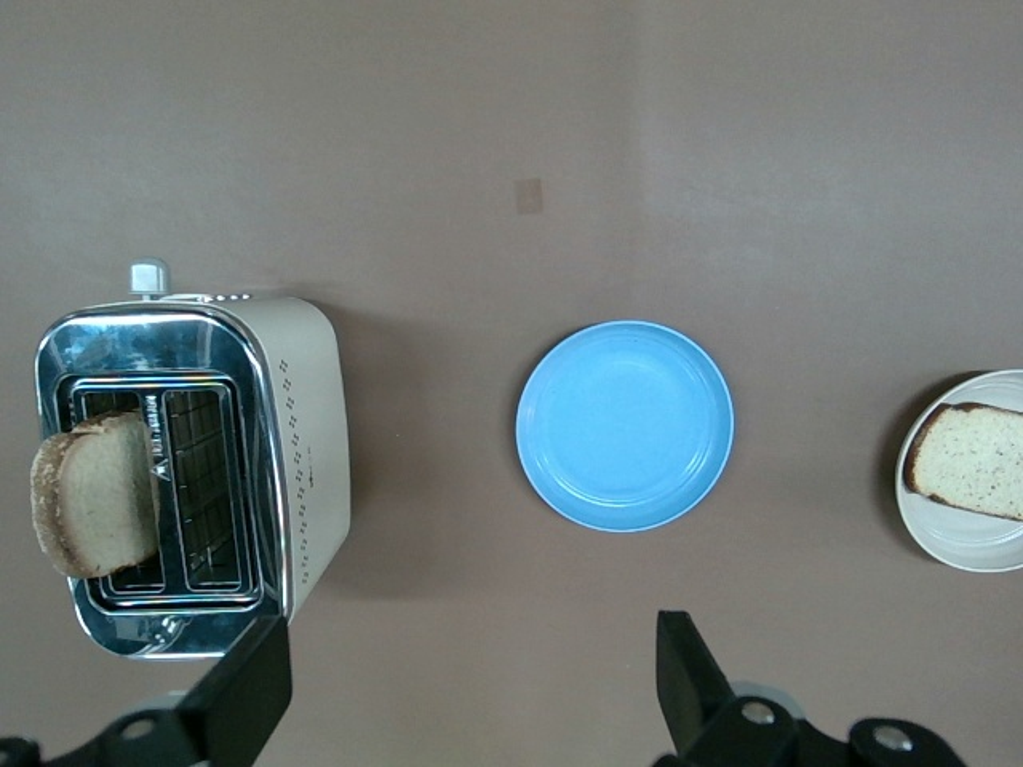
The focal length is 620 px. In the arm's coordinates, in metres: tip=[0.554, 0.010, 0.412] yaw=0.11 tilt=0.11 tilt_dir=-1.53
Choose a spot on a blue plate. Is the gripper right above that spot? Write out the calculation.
Blue plate: at (627, 416)
Spot straight below the gripper: (508, 369)
Gap right in the picture: about 0.111 m
Gap up in the picture: about -0.045 m
Picture right, in the arm's axes = (cos(yaw), sin(yaw)) = (cos(0.11), sin(0.11)) = (0.994, 0.110)
Picture up, in the arm's axes = (-sin(yaw), cos(yaw)) = (-0.110, 0.994)
Move = gap right * picture right + gap up * picture up = 0.111 * (0.994, 0.110) + (-0.045) * (-0.110, 0.994) = (0.115, -0.033) m
Target = tip + move = (0.554, 0.010) + (0.115, -0.033) = (0.669, -0.023) m
Length of the move = sqrt(0.115^2 + (-0.033)^2) = 0.120 m
Lined up (within 0.02 m)? 0.120 >= 0.02, so no
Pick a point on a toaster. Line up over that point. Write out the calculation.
Toaster: at (232, 384)
Spot straight below the gripper: (508, 369)
Gap right in the picture: about -0.173 m
Gap up in the picture: about 0.024 m, after correcting for the viewing angle (in raw pixels, the point is below the landing spot)
Picture right, in the arm's axes = (cos(yaw), sin(yaw)) = (cos(0.11), sin(0.11)) = (0.994, 0.110)
Picture up, in the arm's axes = (-sin(yaw), cos(yaw)) = (-0.110, 0.994)
Move = gap right * picture right + gap up * picture up = -0.173 * (0.994, 0.110) + 0.024 * (-0.110, 0.994) = (-0.175, 0.005) m
Target = tip + move = (0.554, 0.010) + (-0.175, 0.005) = (0.379, 0.015) m
Length of the move = sqrt((-0.175)^2 + 0.005^2) = 0.175 m
Lined up before the move (within 0.02 m)? 0.175 >= 0.02, so no
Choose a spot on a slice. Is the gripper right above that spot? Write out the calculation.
Slice: at (93, 507)
Spot straight below the gripper: (508, 369)
Gap right in the picture: about -0.256 m
Gap up in the picture: about -0.047 m
Picture right, in the arm's axes = (cos(yaw), sin(yaw)) = (cos(0.11), sin(0.11)) = (0.994, 0.110)
Picture up, in the arm's axes = (-sin(yaw), cos(yaw)) = (-0.110, 0.994)
Move = gap right * picture right + gap up * picture up = -0.256 * (0.994, 0.110) + (-0.047) * (-0.110, 0.994) = (-0.249, -0.075) m
Target = tip + move = (0.554, 0.010) + (-0.249, -0.075) = (0.305, -0.065) m
Length of the move = sqrt((-0.249)^2 + (-0.075)^2) = 0.260 m
Lined up (within 0.02 m)? 0.260 >= 0.02, so no
